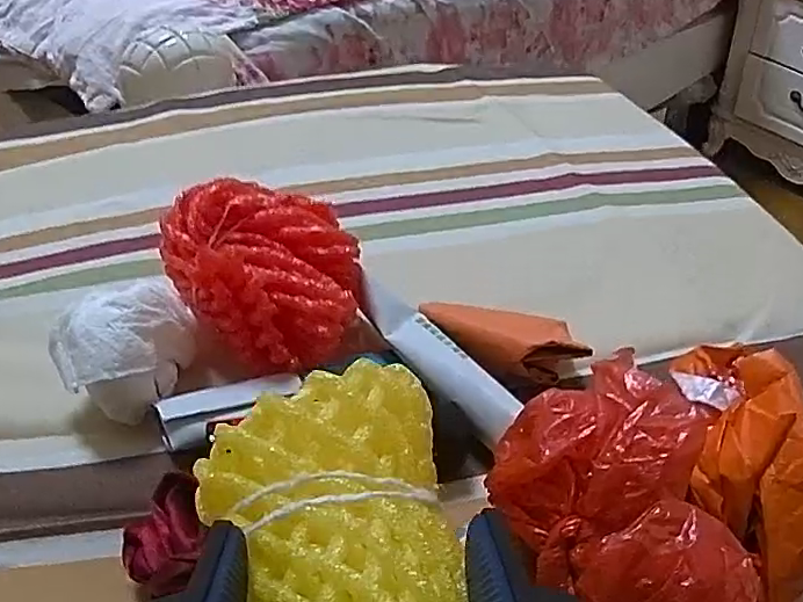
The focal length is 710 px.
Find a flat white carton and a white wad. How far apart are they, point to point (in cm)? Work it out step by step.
Flat white carton: pixel (450, 372), depth ≈ 21.3 cm
White wad: pixel (123, 342), depth ≈ 20.4 cm
Difference across the image ≈ 9.8 cm
Depth difference = 21.3 − 20.4 = 0.9 cm
Distance = √(difference across the image² + depth difference²) = √(9.8² + 0.9²) = 9.8 cm
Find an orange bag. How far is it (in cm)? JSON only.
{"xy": [768, 465], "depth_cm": 15.7}
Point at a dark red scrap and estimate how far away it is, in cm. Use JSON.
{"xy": [172, 545], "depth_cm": 16.8}
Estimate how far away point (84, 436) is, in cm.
21.6
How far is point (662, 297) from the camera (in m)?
0.264
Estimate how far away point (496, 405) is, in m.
0.204
